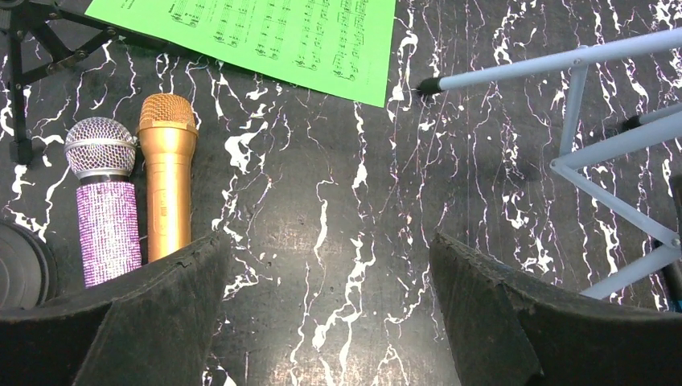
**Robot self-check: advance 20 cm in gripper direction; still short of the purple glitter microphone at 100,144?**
No

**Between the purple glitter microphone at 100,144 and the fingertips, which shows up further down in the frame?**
The fingertips

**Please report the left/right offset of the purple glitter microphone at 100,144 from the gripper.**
18.2 cm left

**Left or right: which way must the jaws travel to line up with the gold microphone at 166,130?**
Left

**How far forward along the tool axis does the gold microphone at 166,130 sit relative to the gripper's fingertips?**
14.3 cm

